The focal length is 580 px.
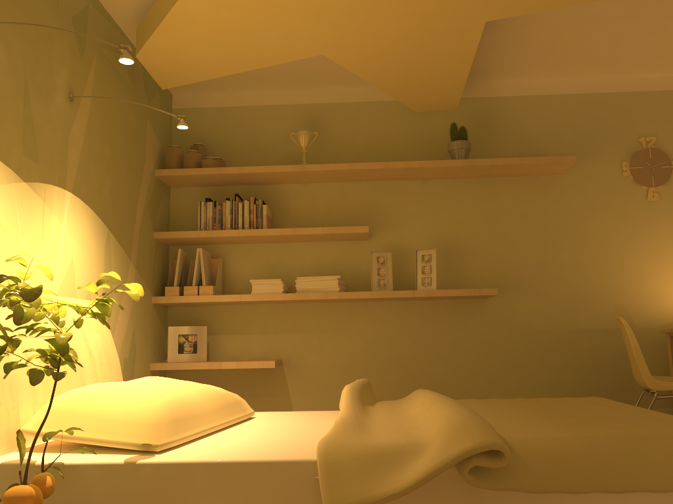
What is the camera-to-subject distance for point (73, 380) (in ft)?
7.18

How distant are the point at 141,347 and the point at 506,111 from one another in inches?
109

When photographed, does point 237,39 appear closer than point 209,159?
Yes

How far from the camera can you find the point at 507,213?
3828 millimetres

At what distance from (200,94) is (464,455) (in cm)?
333

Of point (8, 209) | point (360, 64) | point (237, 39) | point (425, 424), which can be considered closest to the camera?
point (425, 424)

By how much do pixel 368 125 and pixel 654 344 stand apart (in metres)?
2.32

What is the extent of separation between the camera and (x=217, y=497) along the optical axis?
1.54m

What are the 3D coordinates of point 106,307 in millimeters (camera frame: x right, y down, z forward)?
(-649, 157, 1648)

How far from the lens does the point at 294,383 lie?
12.2ft

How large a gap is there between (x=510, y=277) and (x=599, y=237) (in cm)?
63

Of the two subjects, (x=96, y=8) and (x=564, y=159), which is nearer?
(x=96, y=8)

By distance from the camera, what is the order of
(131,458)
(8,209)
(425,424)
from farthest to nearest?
(8,209) > (425,424) > (131,458)

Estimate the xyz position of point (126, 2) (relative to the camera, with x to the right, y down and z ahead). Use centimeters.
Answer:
(-106, -126, 294)

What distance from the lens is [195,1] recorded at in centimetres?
252

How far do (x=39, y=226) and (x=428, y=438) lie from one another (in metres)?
1.72

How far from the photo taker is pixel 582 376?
366cm

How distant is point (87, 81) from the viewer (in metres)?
2.77

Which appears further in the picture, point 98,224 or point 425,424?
point 98,224

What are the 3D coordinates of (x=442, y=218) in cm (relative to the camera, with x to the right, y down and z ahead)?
(70, -22, 384)

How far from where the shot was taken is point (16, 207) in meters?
2.17

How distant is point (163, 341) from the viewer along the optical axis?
3.74m

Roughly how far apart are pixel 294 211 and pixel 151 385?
2.05 meters
